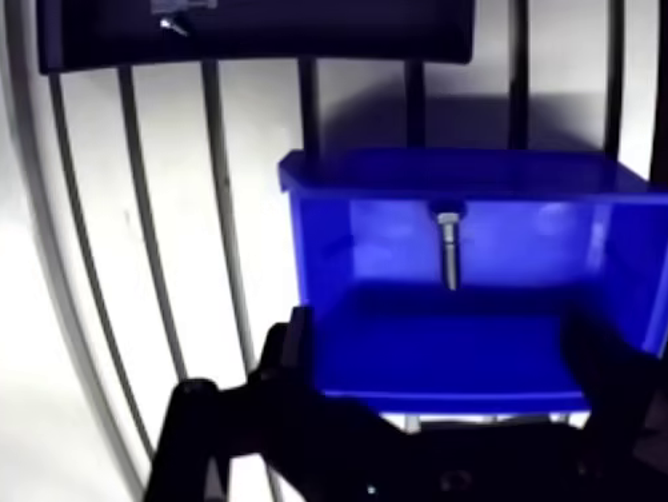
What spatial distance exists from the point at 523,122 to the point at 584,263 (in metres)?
0.084

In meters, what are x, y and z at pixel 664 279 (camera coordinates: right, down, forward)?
(0.135, 0.012, 0.178)

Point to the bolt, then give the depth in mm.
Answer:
(450, 247), 246 mm

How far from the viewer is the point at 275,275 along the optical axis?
0.280 metres

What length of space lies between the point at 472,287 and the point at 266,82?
0.493 ft

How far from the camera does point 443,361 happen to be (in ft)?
0.769

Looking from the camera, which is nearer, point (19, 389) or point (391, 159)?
point (391, 159)

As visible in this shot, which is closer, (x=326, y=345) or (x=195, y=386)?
(x=195, y=386)

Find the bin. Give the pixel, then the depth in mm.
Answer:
[360, 240], 264 mm

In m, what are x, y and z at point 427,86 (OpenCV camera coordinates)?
(0.044, -0.078, 0.230)

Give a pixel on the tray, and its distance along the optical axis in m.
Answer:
[255, 35], 0.223 m

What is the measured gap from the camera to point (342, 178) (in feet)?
0.655

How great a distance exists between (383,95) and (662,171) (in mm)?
1194

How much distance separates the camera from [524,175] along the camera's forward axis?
192mm

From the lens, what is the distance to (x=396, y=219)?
0.841ft

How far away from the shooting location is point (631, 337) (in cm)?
20.7

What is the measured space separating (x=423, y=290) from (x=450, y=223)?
47mm

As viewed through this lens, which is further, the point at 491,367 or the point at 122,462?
the point at 122,462

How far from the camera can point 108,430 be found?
1.153ft

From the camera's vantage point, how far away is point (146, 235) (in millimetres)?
285
